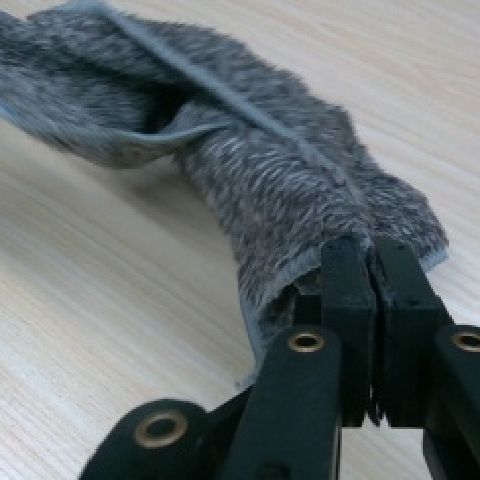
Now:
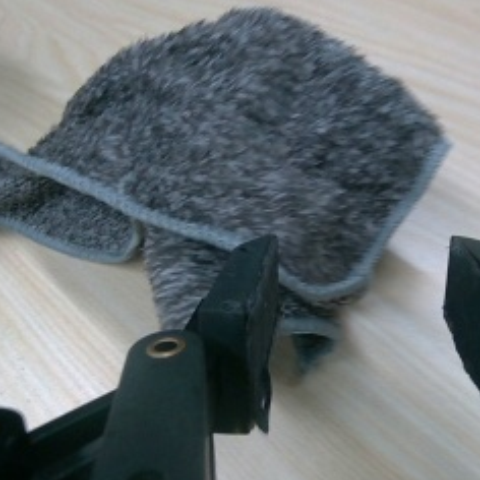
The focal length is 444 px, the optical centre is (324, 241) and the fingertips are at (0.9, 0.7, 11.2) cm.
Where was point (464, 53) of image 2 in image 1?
[408, 111]
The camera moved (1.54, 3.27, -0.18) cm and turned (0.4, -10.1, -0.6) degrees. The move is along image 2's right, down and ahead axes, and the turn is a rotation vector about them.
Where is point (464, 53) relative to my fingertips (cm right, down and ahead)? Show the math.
Same point in image 1: (408, 111)
Lens distortion: small
Without the rotation = (408, 111) rotated by (-0.4, 10.1, 0.6) degrees = (494, 109)
Shift in y = 109 − 53 = 56 px
Pixels from centre = 109 − 241 = -132 px
Depth = (focal length × move down − pixels from centre × move ahead) ÷ shift = (444 × 3.27 − (-132) × (-0.18)) ÷ 56 = (1451.88 − 23.76) ÷ 56 = 1428.12 ÷ 56 = 25.5 cm
Right of the camera = (x − centre x) × depth ÷ focal length = (464 − 324) × 25.5 ÷ 444 = 8.0 cm
Down from the camera = (y − centre y) × depth ÷ focal length = (53 − 241) × 25.5 ÷ 444 = -10.8 cm
Offset = (right, down, depth) − fingertips = (8.0, -10.8, 25.5) − (0.9, 0.7, 11.2) = (7.1, -11.5, 14.3) cm
Between the fingers? no
